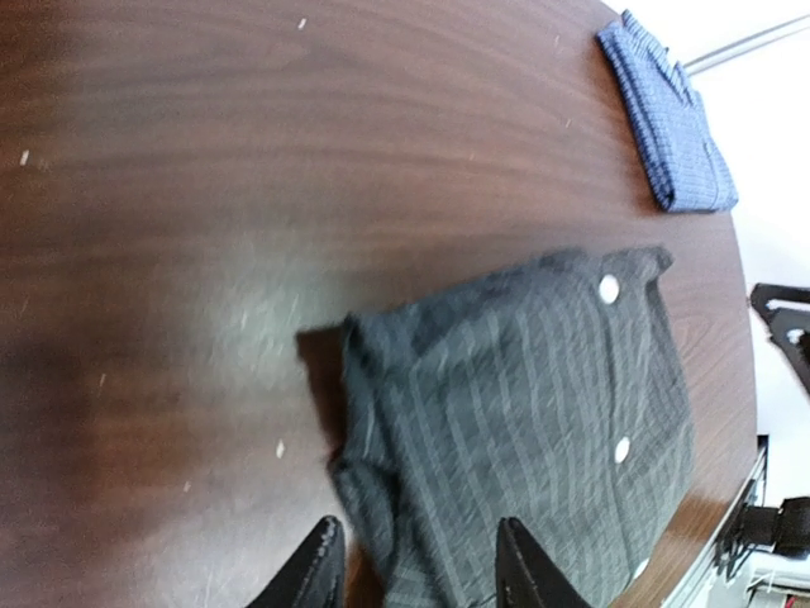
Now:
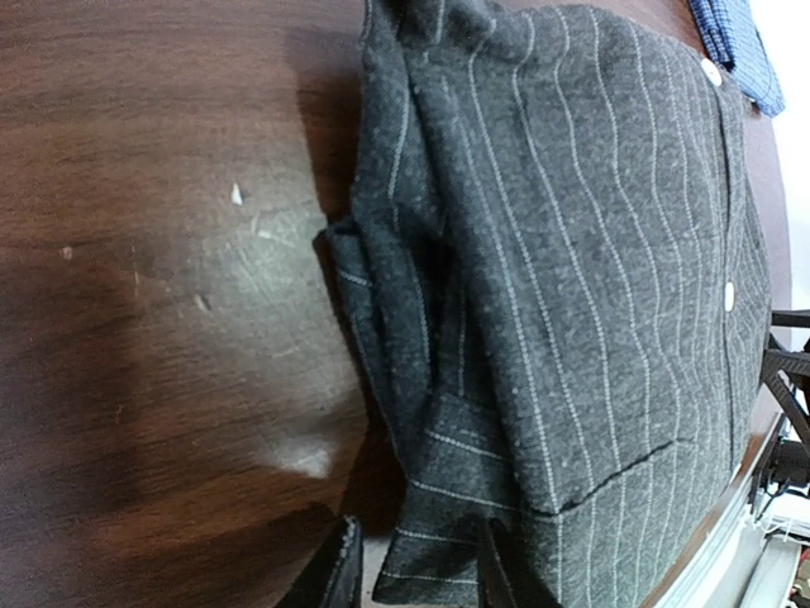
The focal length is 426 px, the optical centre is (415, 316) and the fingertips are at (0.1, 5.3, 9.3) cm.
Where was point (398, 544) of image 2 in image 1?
out of view
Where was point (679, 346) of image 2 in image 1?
[555, 509]
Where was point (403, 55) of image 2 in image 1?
[367, 382]
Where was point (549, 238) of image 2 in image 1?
[456, 469]
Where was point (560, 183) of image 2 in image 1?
[467, 430]
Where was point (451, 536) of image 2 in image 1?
out of view
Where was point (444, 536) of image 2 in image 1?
out of view
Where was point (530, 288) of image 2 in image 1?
[443, 501]
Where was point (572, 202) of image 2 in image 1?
[474, 441]
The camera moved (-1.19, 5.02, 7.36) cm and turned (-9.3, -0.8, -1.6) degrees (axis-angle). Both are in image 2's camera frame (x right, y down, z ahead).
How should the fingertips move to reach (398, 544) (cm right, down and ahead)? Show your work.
In image 1: out of view, so can't triangulate
Depth by eye ≈ 8.8 cm
Right of the camera ≈ -0.4 cm
Down from the camera ≈ 5.2 cm
From the fingertips = (right, down, depth) − fingertips = (-0.4, 5.2, 8.8) − (0.1, 5.3, 9.3) = (-0.5, -0.1, -0.5) cm
Between the fingers? yes
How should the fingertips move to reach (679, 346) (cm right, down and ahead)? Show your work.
In image 1: (555, 509)
Lens distortion: too large to triangulate
Depth by eye ≈ 10.7 cm
Right of the camera ≈ 7.6 cm
Down from the camera ≈ 0.9 cm
From the fingertips = (right, down, depth) − fingertips = (7.6, 0.9, 10.7) − (0.1, 5.3, 9.3) = (7.5, -4.4, 1.4) cm
Between the fingers? no
